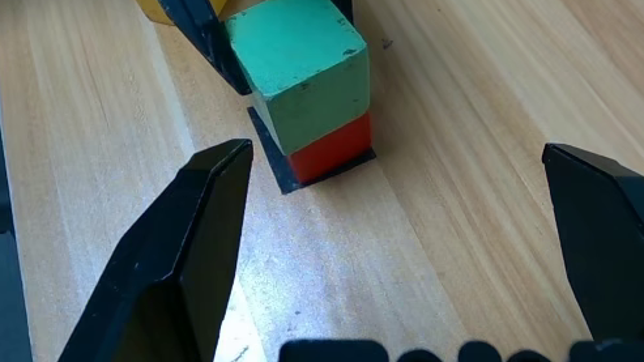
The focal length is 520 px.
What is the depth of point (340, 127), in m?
0.224
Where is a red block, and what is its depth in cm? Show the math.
Pixel: (333, 148)
Endpoints: (294, 173), (371, 129)
Apparent span = √((371 - 294)² + (173 - 129)²) = 89 px
Real span ≈ 4.1 cm
Distance from the camera = focal length · real span / apparent span = 520 · 4.1 / 89 = 24.0 cm
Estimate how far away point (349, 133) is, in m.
0.233
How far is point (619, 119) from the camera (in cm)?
25.8
